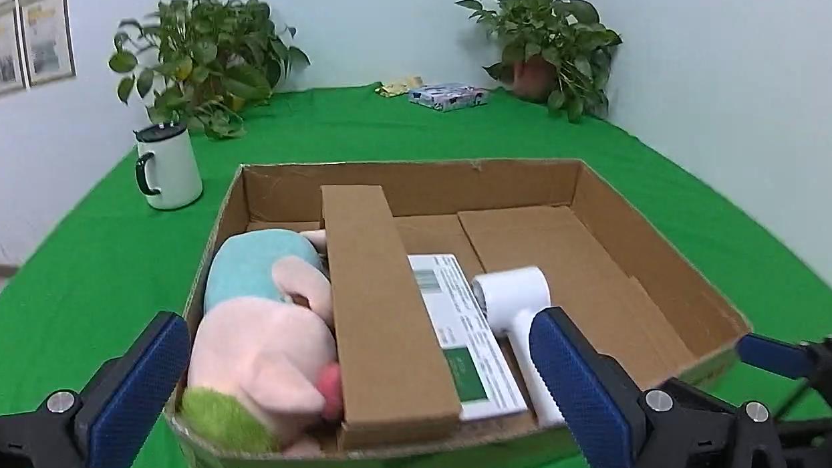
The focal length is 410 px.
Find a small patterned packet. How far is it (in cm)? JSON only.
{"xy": [448, 96], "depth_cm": 99.3}
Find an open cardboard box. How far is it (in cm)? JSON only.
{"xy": [658, 257], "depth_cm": 34.0}
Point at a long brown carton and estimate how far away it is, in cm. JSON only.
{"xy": [384, 317], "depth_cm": 24.4}
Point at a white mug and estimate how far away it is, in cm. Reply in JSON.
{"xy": [167, 166], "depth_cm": 52.9}
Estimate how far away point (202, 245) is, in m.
0.482
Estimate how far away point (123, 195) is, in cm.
60.8
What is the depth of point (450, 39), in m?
1.177
